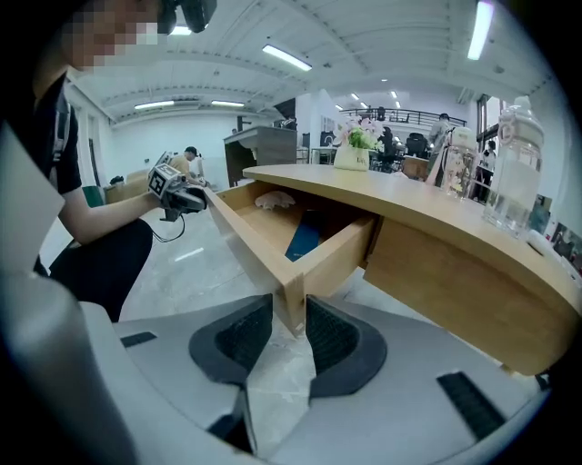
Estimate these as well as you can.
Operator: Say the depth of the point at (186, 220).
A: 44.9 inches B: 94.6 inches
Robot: A
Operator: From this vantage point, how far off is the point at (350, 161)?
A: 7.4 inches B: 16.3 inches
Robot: B
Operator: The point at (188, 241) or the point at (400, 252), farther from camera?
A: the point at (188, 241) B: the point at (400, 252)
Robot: A
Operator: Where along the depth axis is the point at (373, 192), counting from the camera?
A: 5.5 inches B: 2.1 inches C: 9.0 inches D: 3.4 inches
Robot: A
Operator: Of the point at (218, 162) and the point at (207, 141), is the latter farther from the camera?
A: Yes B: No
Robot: A
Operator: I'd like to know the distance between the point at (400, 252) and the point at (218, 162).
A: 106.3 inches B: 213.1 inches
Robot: A
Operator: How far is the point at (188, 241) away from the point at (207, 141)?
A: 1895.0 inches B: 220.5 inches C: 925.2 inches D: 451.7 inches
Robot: B
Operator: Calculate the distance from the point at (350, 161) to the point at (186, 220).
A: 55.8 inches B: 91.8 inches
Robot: A
